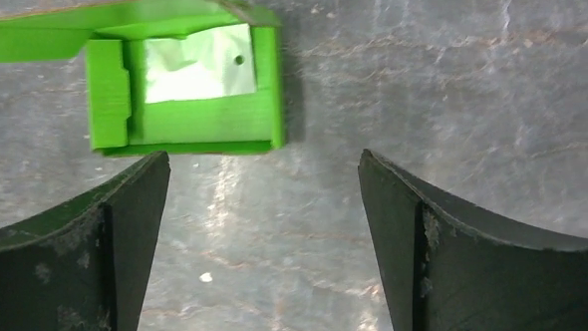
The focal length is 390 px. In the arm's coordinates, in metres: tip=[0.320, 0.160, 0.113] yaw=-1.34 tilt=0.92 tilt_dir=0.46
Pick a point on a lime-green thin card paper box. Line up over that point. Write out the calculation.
Lime-green thin card paper box: at (244, 123)
Where the gripper would land: (308, 140)
Error right in the picture ≈ -0.043 m
Error up in the picture ≈ 0.011 m
Picture right, in the arm's axes = (cos(yaw), sin(yaw)) = (cos(-1.34), sin(-1.34)) = (0.229, -0.973)
Picture up, in the arm's axes = (-sin(yaw), cos(yaw)) = (0.973, 0.229)
Move = error right * picture right + error up * picture up = -0.043 * (0.229, -0.973) + 0.011 * (0.973, 0.229) = (0.001, 0.044) m
Target = tip + move = (0.320, 0.160) + (0.001, 0.044) = (0.321, 0.204) m
Length of the move = sqrt(0.001^2 + 0.044^2) = 0.044 m
Lined up already (within 0.02 m)? 0.044 >= 0.02, so no
